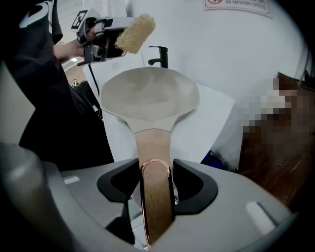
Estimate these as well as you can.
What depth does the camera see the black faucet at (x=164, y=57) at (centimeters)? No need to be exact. 30 cm
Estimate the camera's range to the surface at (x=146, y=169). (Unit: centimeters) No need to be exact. 7 cm
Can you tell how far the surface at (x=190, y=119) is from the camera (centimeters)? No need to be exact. 16 cm
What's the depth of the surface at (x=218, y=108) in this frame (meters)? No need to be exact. 0.18 m
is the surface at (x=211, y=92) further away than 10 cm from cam Yes
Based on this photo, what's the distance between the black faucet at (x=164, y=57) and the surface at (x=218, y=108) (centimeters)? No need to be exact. 34 cm
